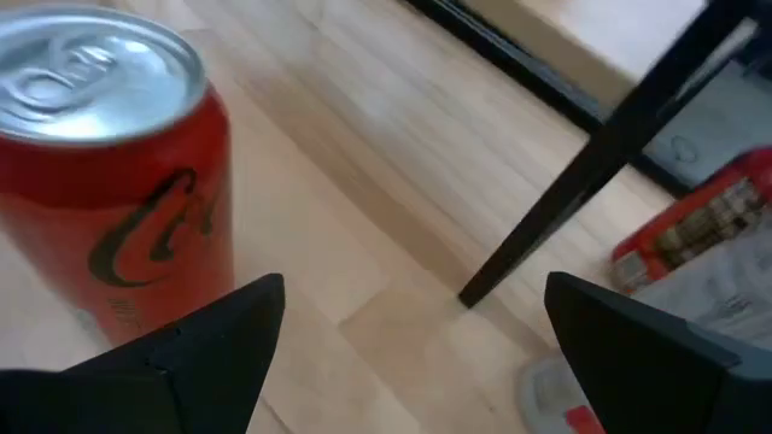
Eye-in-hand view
Is the can located at column 116, row 139 located at the right of the gripper, in this picture? Answer in JSON.
Answer: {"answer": false}
Checking: how far is the can located at column 116, row 139 from my camera right now? Answer in inches. Answer in JSON.
Answer: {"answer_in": 3.1}
Q: Based on the wrist camera image, which vertical direction must the end effector shift to point directly at the can located at column 116, row 139? Answer in JSON.
Answer: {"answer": "up"}
